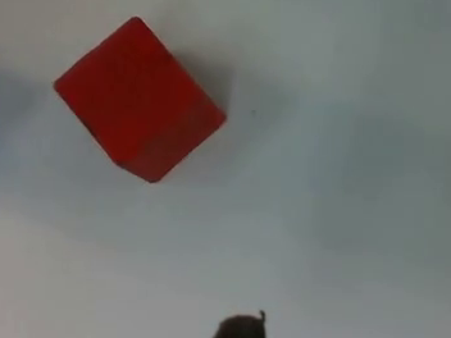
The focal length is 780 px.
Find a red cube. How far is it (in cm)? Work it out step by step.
Location: (131, 94)
Endpoints: (92, 50), (185, 156)
Apparent size = √((185 - 92)² + (156 - 50)²) = 141 px
True size ≈ 6.5 cm
Distance = focal length · true size / apparent size = 780 · 6.5 / 141 = 36.0 cm
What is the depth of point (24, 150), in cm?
38.9
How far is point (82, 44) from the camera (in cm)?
39.7
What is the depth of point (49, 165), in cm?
38.6
